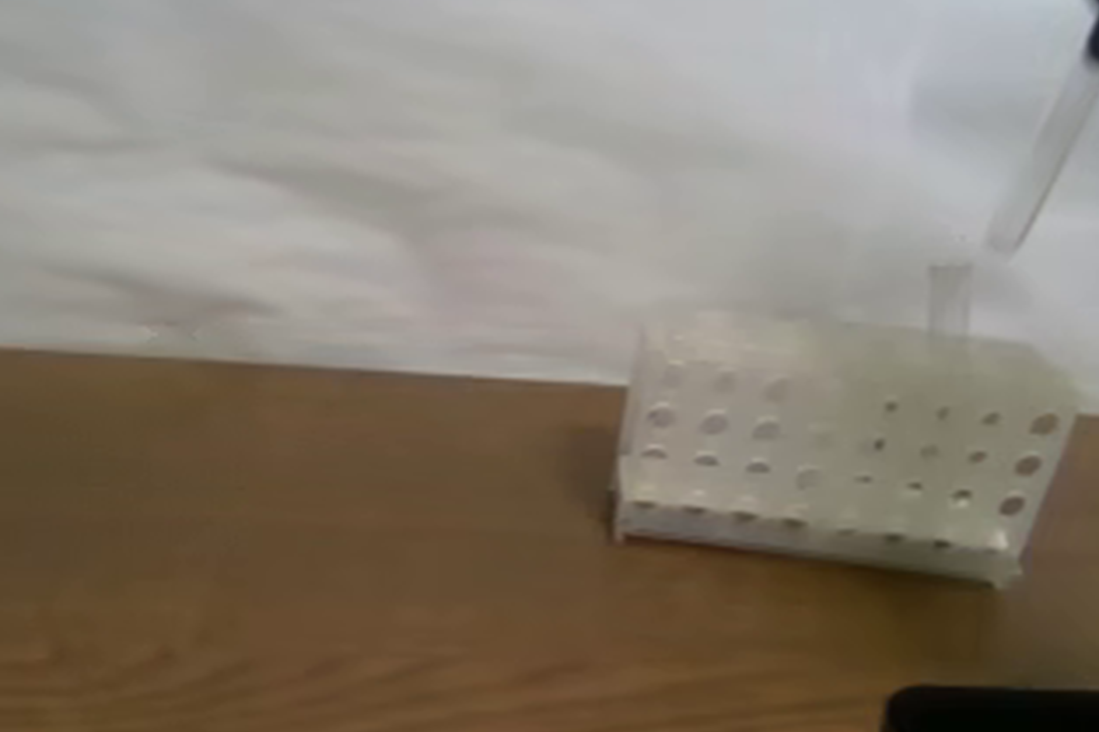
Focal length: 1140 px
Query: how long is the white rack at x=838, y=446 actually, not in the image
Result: 18.7 cm
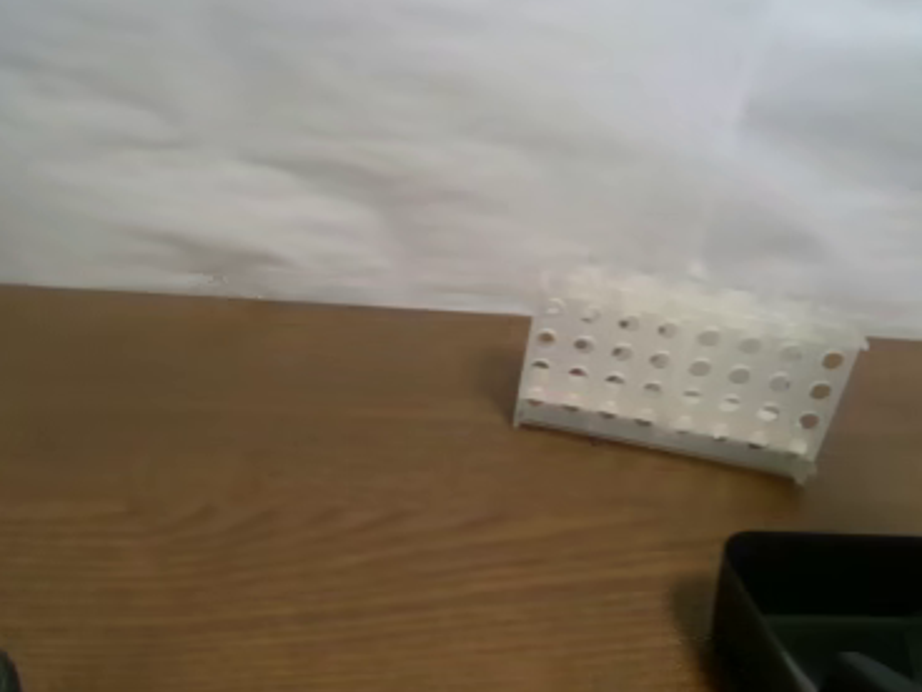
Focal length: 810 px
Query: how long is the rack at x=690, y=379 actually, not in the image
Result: 18.2 cm
